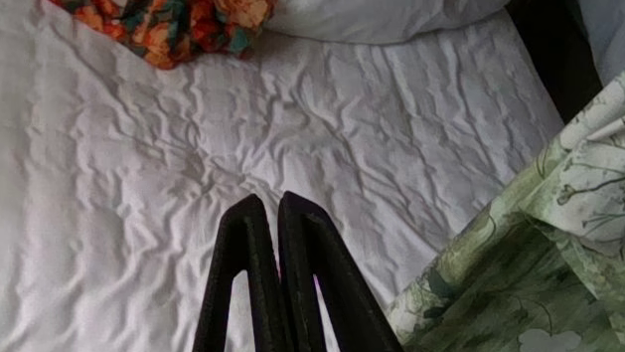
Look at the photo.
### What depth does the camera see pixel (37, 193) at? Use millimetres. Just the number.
811

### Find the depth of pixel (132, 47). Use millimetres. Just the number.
1049

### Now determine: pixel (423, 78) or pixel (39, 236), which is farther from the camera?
pixel (423, 78)

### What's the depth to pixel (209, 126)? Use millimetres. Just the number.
1011

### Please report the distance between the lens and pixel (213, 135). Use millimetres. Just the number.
1000

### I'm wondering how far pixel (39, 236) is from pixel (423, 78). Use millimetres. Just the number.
772

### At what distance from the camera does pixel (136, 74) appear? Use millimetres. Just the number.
1033

